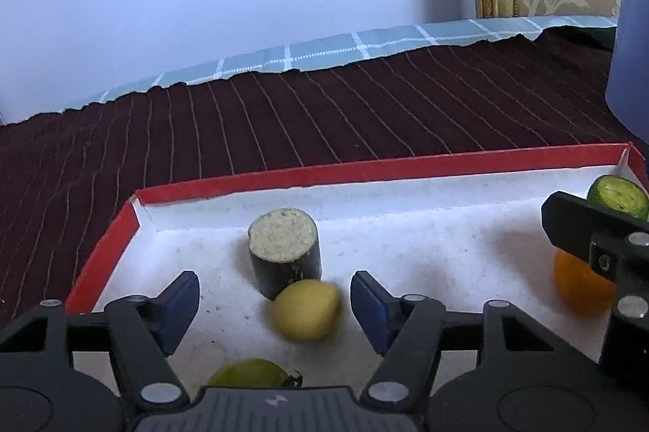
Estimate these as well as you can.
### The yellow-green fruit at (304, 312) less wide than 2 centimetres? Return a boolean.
False

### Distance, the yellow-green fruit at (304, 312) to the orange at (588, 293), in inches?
Around 5.0 inches.

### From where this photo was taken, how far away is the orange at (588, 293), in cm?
Around 12.0 centimetres.

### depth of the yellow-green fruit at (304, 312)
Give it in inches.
Around 6.0 inches.

